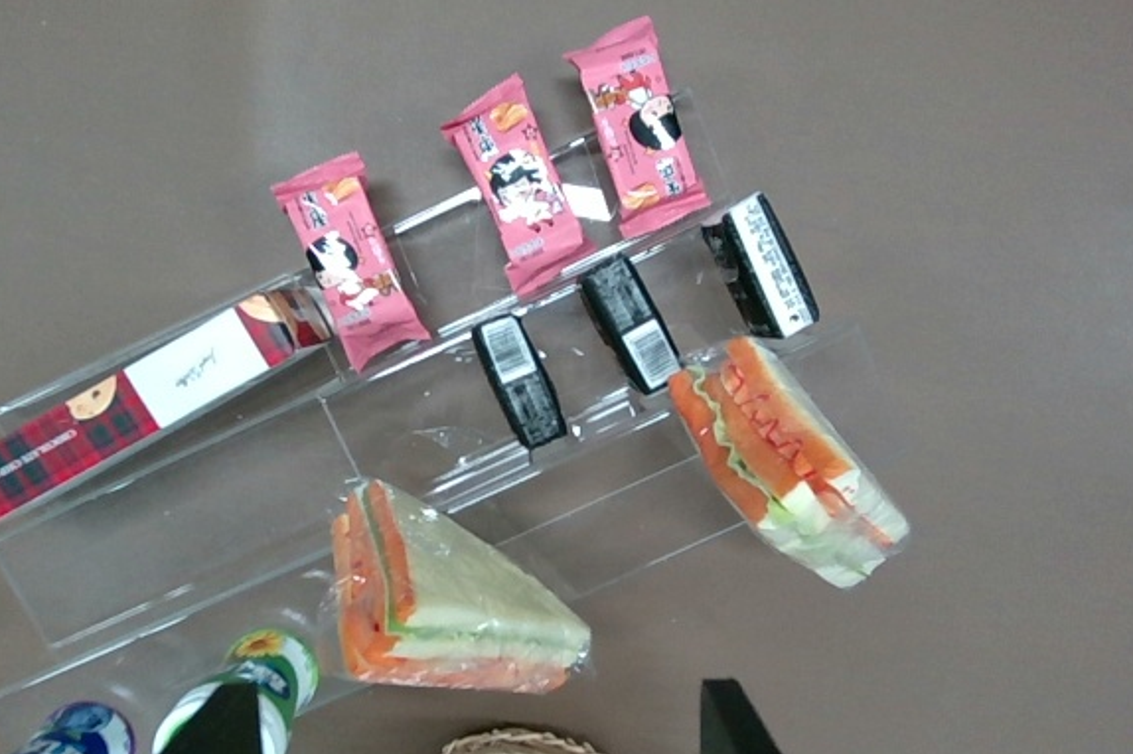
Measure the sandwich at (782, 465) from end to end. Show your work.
Real size ≈ 13.6 cm
Edges: (706, 369), (868, 573)
Size in the image = √((868 - 706)² + (573 - 369)²) = 260 px
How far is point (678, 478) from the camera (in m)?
0.555
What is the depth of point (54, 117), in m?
0.514
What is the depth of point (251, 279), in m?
0.532
